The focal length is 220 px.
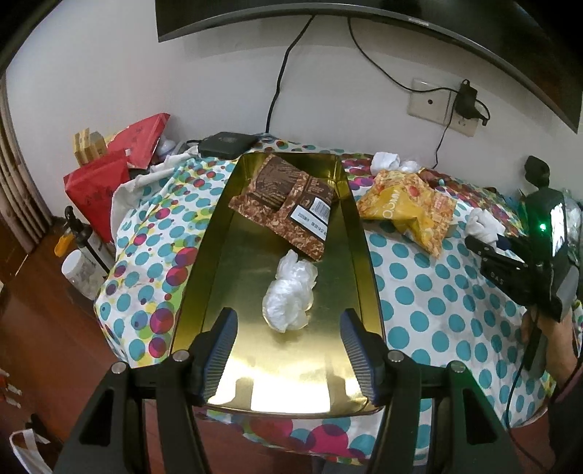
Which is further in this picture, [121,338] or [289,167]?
[289,167]

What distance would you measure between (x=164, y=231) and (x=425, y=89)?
0.545 meters

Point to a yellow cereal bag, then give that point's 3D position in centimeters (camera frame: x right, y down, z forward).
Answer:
[408,208], at (15.8, -5.6, 26.0)

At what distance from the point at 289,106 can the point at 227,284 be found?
40.6 centimetres

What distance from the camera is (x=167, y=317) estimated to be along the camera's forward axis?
0.209 metres

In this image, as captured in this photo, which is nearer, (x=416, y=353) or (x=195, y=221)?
(x=416, y=353)

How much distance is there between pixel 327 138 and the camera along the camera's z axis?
0.454 meters

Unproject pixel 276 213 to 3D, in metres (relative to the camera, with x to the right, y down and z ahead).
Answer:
(-0.012, -0.040, 0.233)

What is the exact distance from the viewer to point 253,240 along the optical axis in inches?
10.78

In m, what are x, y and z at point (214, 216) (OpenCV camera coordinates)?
(-0.080, -0.039, 0.234)

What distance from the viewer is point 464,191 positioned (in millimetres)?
371

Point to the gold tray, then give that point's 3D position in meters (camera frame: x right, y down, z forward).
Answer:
[219,277], at (-0.076, 0.029, 0.237)

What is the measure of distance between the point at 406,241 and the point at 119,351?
16.44 inches

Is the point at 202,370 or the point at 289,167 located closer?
the point at 202,370

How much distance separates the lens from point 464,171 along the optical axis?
39.2cm

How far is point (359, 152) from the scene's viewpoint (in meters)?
0.457

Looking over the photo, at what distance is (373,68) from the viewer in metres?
0.306

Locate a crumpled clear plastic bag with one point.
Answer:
(290,292)

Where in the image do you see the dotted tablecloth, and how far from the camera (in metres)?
[430,292], 0.223 metres

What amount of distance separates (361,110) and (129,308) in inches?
20.78

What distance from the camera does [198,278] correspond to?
0.193 metres

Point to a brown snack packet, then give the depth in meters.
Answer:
(288, 204), 0.229 meters
